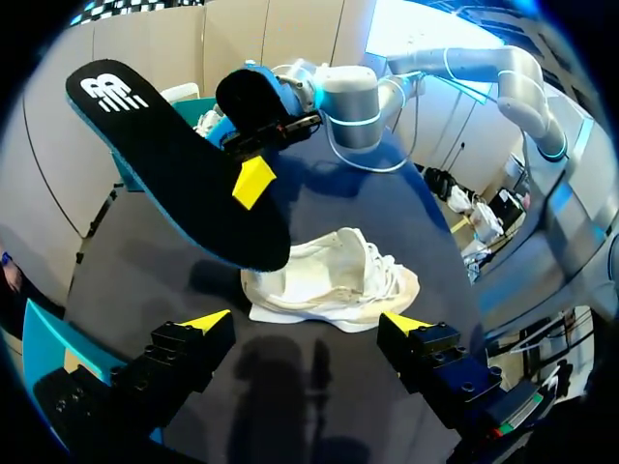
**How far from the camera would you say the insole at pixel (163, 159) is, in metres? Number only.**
0.094

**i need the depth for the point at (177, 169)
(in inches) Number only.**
4.1

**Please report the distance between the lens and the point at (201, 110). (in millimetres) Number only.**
568

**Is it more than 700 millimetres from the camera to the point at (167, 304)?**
No

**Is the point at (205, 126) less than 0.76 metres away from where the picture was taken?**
Yes

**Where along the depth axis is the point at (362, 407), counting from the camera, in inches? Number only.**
8.7

